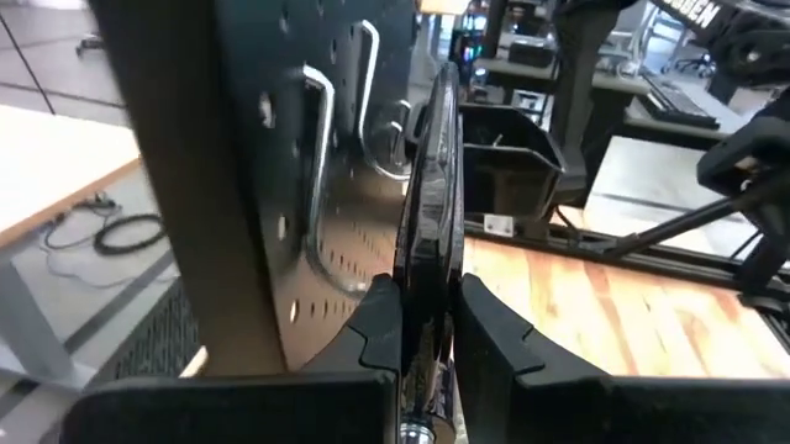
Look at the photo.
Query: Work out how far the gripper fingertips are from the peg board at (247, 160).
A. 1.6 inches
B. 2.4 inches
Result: B
